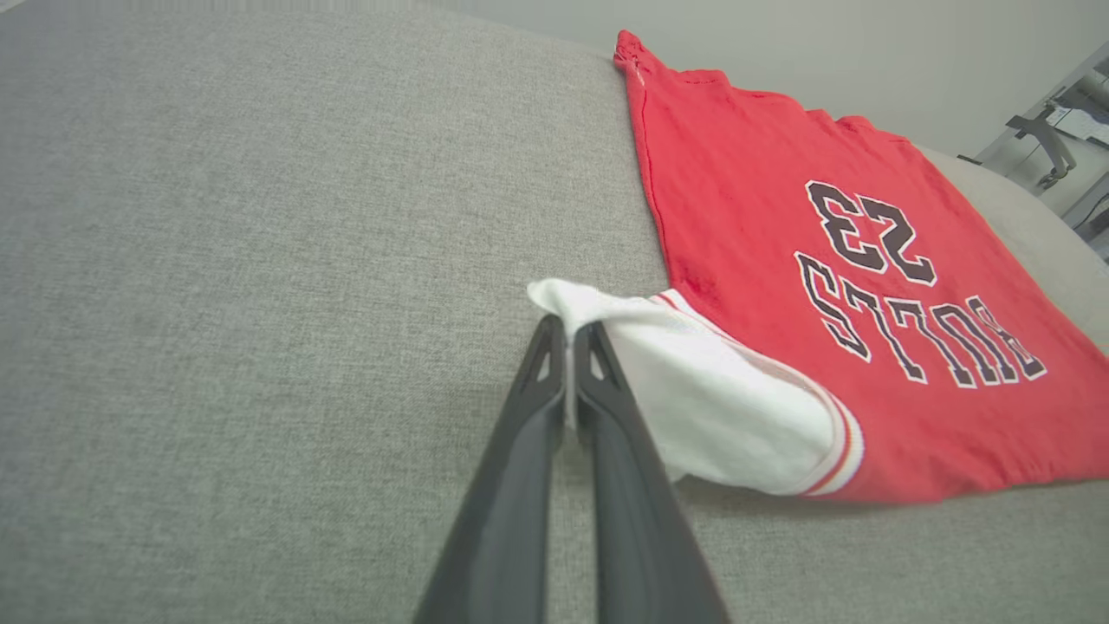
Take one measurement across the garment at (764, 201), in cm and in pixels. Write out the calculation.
Real size: about 39.3 cm
Endpoints: (619, 38), (1014, 484)
Size in the image = sqrt((1014 - 619)^2 + (484 - 38)^2) = 596 px
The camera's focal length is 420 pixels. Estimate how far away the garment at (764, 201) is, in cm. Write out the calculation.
Depth = focal length * real size / size in the image = 420 * 39.3 / 596 = 27.7 cm
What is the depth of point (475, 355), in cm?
16.7
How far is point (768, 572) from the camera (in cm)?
15.6
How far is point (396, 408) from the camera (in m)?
0.151
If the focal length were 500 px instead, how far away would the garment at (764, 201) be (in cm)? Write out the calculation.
Depth = focal length * real size / size in the image = 500 * 39.3 / 596 = 33.0 cm
